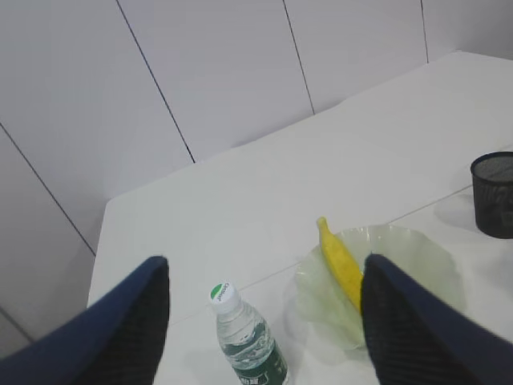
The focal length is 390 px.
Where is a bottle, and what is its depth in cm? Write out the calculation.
Location: (250, 348)
Opposite edges: (221, 349), (267, 327)
Size in pixels = √((267 − 221)² + (349 − 327)²) = 51 px
Actual size ≈ 5.7 cm
Distance = focal length × actual size ÷ size in pixels = 390 × 5.7 ÷ 51 = 43.6 cm
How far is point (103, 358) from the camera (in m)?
0.076
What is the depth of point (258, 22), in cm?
103.8
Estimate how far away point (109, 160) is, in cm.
110.8
